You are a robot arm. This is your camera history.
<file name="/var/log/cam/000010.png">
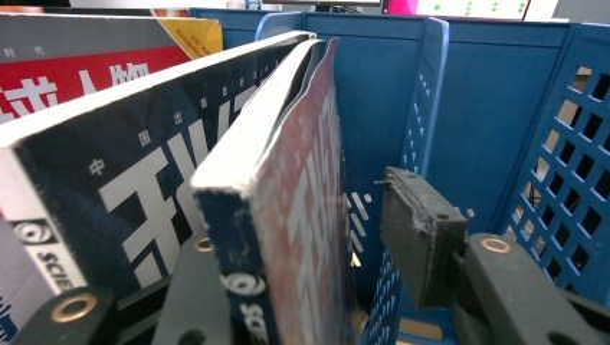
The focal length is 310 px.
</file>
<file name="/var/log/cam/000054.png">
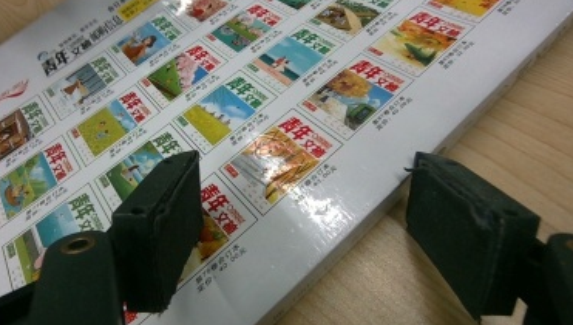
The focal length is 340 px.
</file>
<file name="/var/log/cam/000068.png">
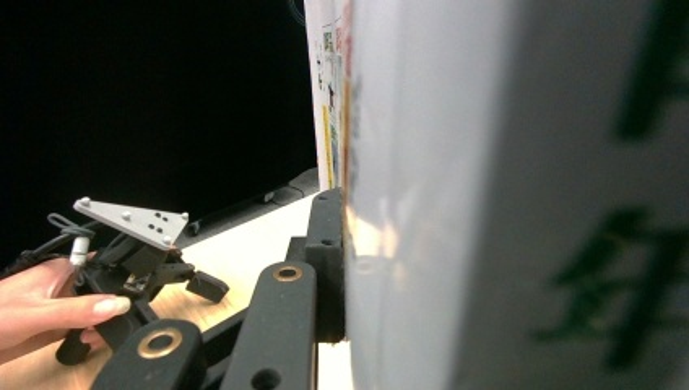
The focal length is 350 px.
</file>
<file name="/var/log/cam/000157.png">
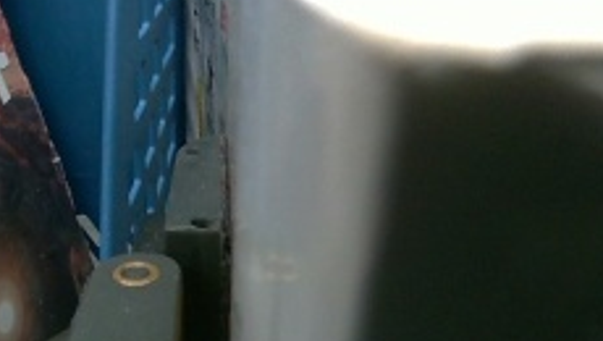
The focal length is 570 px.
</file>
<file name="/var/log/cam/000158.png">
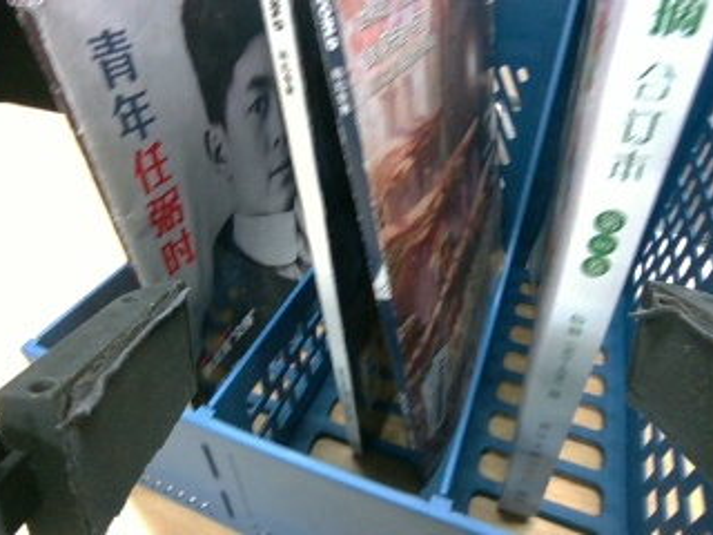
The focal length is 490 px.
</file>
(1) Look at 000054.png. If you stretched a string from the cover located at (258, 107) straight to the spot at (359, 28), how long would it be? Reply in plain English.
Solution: I get 55 mm.
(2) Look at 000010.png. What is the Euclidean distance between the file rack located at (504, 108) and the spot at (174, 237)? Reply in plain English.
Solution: It comes to 221 mm.
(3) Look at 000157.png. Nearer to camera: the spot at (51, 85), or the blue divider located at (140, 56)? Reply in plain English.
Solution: The blue divider located at (140, 56), by the look of it.
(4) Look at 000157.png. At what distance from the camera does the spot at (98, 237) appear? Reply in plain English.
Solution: It's about 244 mm away.
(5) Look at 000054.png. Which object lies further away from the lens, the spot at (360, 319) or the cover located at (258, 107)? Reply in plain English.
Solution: The cover located at (258, 107).
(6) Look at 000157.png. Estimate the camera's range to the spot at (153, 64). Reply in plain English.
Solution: Estimated at 147 mm.
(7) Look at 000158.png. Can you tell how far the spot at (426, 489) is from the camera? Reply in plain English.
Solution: The depth is 234 mm.
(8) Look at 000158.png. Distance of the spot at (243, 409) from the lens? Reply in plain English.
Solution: That's 191 mm.
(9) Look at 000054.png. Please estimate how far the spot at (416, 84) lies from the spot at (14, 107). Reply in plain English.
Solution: 185 mm
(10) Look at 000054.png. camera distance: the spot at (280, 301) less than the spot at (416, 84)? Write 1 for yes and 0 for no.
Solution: 1
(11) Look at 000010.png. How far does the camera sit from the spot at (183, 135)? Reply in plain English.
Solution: About 78 mm from the camera.
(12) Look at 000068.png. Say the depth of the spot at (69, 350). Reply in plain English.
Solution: Around 309 mm.
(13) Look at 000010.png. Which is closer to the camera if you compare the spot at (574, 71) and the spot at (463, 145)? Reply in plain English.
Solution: That would be the spot at (574, 71).
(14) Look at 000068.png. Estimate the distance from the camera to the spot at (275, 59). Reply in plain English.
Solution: Somewhere near 1422 mm.
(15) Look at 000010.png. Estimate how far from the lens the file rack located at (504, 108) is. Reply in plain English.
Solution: I'd say 207 mm.
